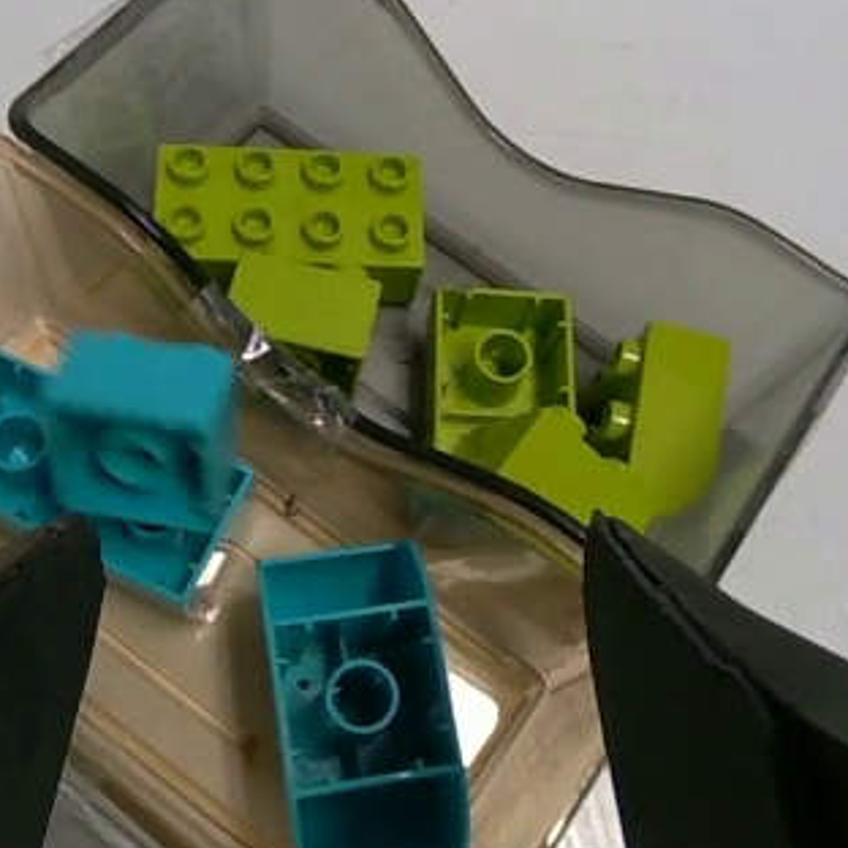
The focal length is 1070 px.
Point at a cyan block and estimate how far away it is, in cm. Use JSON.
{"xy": [373, 767], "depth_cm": 19.1}
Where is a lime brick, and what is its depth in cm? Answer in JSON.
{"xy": [313, 311], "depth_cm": 22.9}
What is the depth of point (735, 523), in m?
0.191
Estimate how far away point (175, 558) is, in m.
0.218
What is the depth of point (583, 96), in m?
0.303
